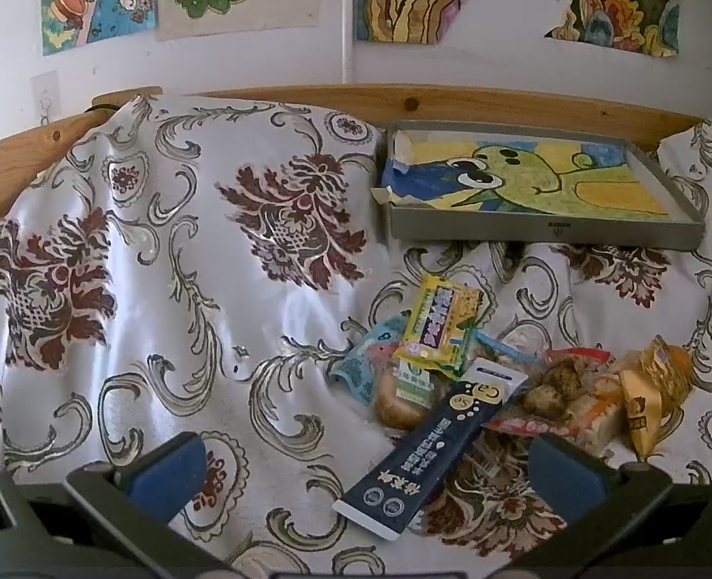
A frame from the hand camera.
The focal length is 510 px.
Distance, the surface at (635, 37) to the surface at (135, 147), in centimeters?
Approximately 74.4 cm.

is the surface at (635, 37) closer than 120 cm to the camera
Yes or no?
yes

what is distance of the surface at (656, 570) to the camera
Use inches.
Approximately 2.1 in.

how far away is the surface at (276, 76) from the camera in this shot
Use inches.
The surface at (276, 76) sits about 28.6 in away.

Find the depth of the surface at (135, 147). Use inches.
The depth is 19.6 in.

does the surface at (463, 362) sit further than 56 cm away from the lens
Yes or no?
no

